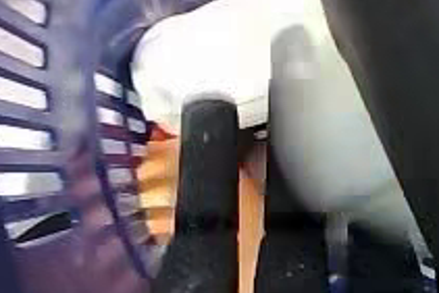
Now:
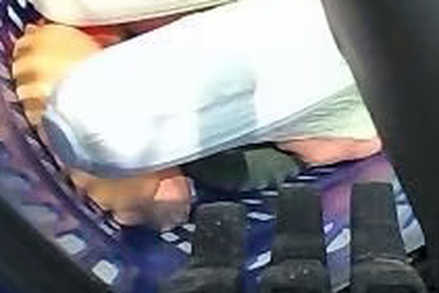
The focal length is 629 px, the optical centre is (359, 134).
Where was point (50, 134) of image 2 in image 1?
hidden
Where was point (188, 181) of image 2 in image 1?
hidden
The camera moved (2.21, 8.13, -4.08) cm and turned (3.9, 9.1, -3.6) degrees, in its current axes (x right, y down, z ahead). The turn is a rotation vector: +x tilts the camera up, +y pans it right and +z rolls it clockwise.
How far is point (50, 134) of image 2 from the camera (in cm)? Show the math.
Match in image 1: hidden, so can't triangulate
Estimated depth ≈ 30.0 cm
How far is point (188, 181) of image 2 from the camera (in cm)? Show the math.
Match in image 1: hidden, so can't triangulate
Estimated depth ≈ 37.3 cm
